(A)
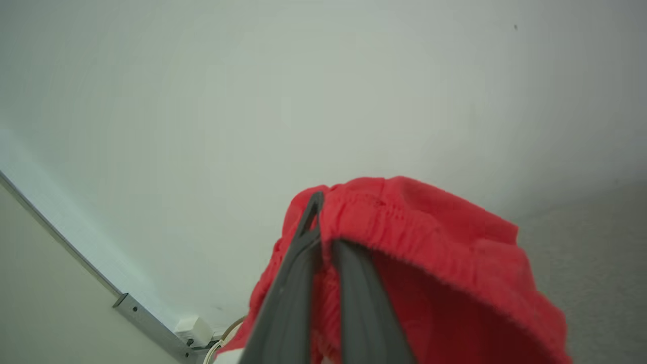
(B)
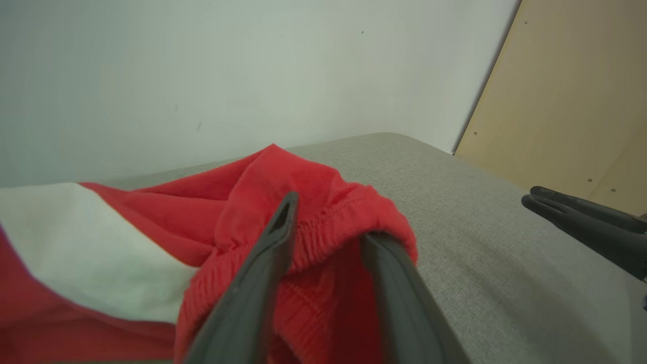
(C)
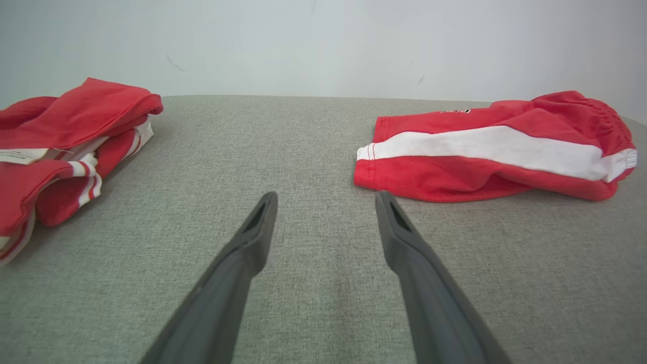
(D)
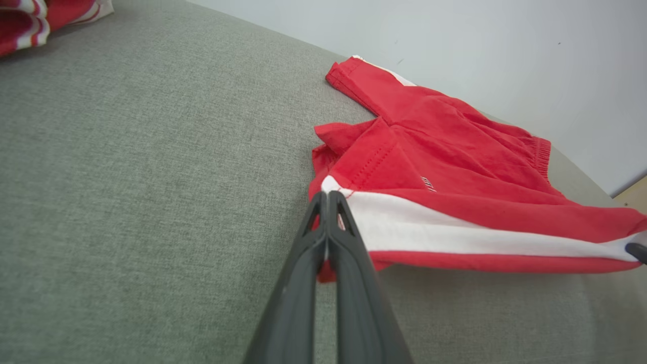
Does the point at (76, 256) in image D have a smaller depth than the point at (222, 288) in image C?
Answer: Nope.
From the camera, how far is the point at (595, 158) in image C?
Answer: 20.2cm.
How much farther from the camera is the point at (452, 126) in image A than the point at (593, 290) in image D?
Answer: 19.3cm.
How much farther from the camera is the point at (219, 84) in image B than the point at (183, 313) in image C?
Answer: 38.1cm.
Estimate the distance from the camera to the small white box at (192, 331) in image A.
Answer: 63.0cm.
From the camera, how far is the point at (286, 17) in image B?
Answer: 44.2cm.
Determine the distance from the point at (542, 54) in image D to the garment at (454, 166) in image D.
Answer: 68.4cm.
